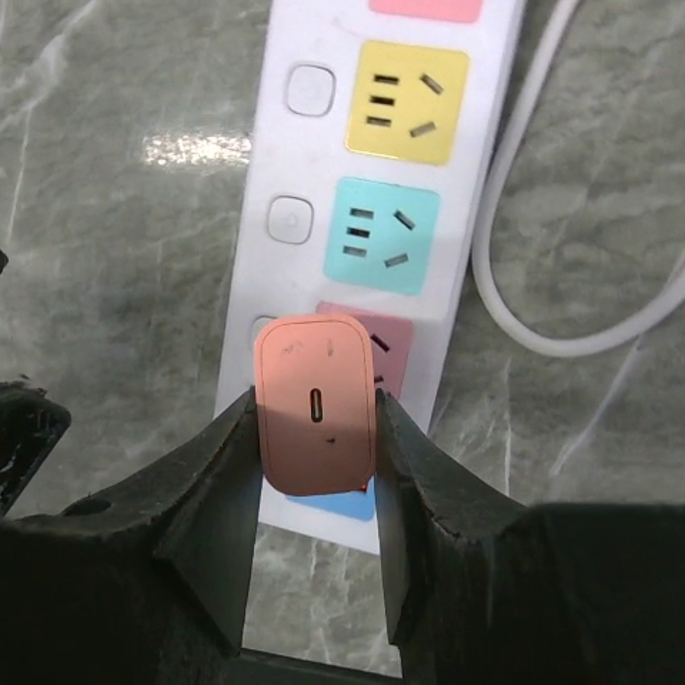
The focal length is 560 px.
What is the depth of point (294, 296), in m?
0.194
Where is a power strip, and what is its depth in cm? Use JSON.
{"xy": [380, 92], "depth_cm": 17.6}
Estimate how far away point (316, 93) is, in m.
0.180
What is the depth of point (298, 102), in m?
0.182
